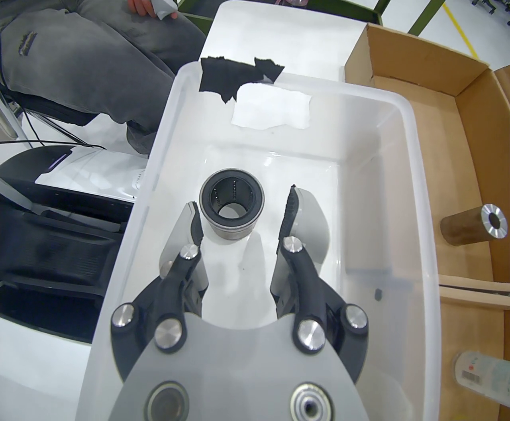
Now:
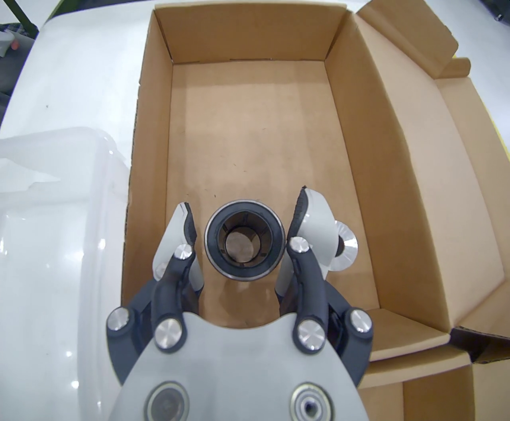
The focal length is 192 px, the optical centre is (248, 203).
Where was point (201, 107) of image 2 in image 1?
hidden
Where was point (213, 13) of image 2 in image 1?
[404, 43]
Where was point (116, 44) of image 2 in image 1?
[295, 41]
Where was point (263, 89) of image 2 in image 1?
[415, 106]
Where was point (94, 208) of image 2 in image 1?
[411, 146]
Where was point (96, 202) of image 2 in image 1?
[411, 143]
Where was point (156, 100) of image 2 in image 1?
hidden
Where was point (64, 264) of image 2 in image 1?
[266, 198]
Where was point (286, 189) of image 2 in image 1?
[436, 183]
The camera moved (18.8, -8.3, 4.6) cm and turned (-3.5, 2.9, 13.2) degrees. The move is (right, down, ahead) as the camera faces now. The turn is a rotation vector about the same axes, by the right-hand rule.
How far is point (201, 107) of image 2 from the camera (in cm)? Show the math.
Match in image 1: hidden, so can't triangulate
Depth ≈ 22.6 cm
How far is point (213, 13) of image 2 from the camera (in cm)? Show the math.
Match in image 1: (404, 43)
Lens distortion: too large to triangulate
Depth ≈ 19.1 cm
